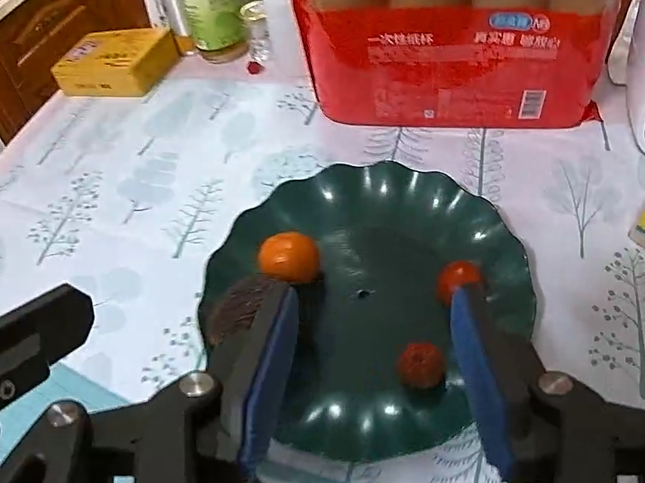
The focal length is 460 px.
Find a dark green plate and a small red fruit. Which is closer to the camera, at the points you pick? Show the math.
Dark green plate: at (386, 226), depth ≈ 37.6 cm
Small red fruit: at (419, 366), depth ≈ 27.2 cm
Comparison: 27.2 < 37.6
Closer: small red fruit
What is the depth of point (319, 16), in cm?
36.3
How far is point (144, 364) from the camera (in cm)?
30.6
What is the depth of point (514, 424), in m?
0.071
